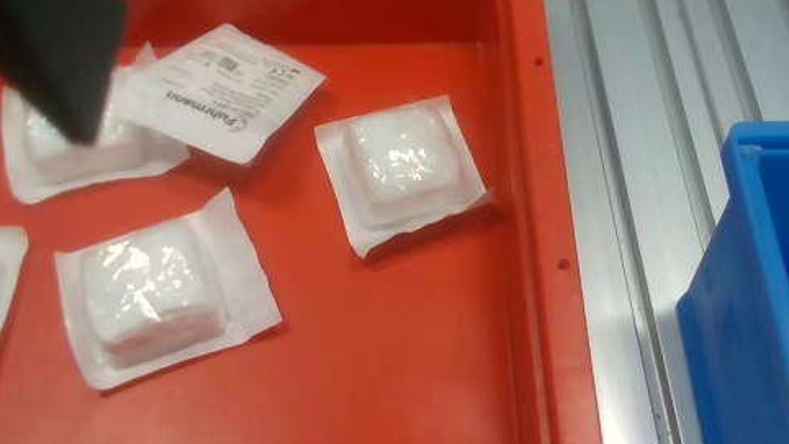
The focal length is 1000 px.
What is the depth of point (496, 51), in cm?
48.8
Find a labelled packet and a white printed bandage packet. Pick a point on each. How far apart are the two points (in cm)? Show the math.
Labelled packet: pixel (48, 166), depth ≈ 47.2 cm
White printed bandage packet: pixel (169, 294), depth ≈ 42.6 cm
Gap in the image plane ≈ 8.9 cm
Depth gap = 47.2 - 42.6 = 4.6 cm
Distance = sqrt(gap in the image plane^2 + depth gap^2) = sqrt(8.9^2 + 4.6^2) = 10.0 cm
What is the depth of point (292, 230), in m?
0.477
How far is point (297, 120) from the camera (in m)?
0.513
